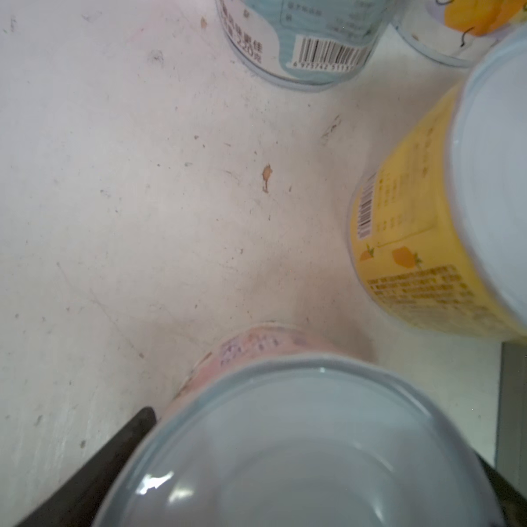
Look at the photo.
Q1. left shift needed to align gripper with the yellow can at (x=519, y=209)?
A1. Nope

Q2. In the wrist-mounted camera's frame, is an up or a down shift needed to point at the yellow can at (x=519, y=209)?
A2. Up

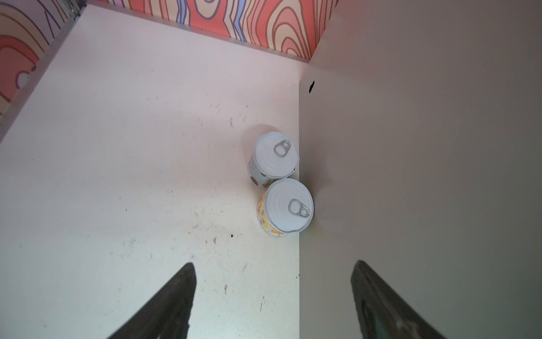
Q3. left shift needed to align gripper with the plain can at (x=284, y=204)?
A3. Nope

